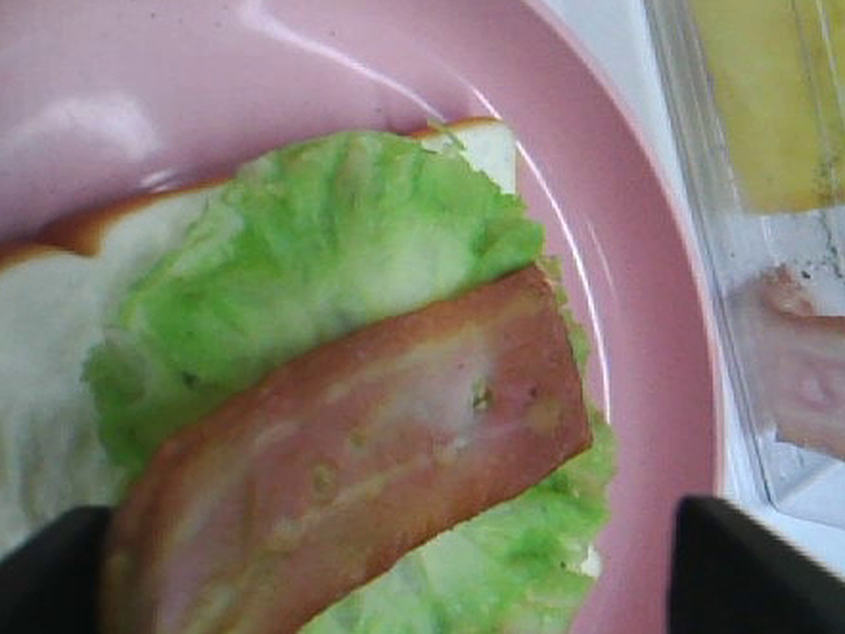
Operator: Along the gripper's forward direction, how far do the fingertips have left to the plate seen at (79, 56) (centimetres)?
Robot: 7.3 centimeters
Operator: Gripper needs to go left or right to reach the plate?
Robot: left
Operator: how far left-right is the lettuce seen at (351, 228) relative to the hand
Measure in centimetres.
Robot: 0.7 centimeters to the left
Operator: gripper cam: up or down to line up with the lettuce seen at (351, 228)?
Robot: up
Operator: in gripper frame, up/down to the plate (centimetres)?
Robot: 5.6 centimeters up
